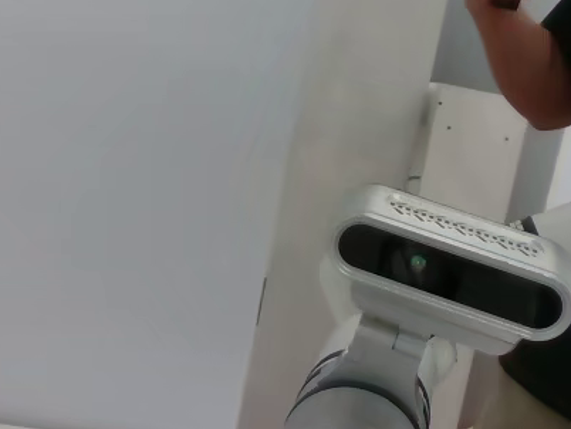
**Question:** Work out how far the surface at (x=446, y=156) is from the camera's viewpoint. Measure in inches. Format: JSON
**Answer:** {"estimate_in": 60.4}

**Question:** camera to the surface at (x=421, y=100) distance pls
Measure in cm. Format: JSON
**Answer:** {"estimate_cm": 143.0}

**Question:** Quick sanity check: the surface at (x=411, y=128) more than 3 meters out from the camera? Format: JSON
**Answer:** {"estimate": false}

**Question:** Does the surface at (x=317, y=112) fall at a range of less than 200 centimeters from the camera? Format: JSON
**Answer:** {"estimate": true}

